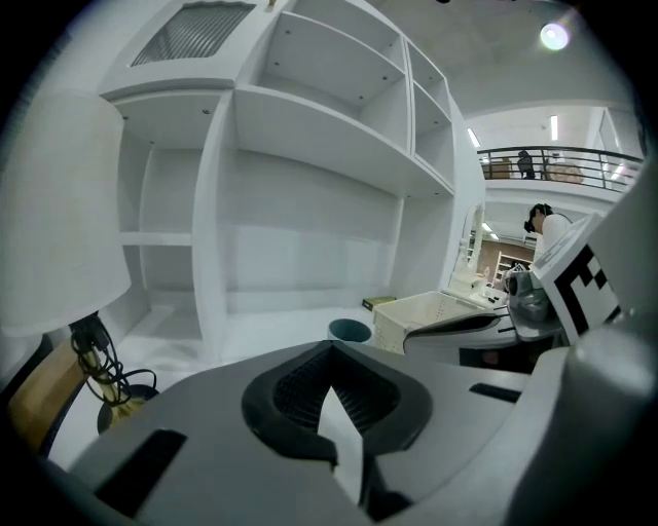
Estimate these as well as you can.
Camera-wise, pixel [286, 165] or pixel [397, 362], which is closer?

pixel [397, 362]

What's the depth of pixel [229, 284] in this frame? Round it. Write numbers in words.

forty-four centimetres

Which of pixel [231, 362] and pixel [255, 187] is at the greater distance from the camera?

pixel [255, 187]

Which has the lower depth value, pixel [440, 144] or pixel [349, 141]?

pixel [349, 141]

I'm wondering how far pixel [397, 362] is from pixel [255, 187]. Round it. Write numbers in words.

fifty-one centimetres

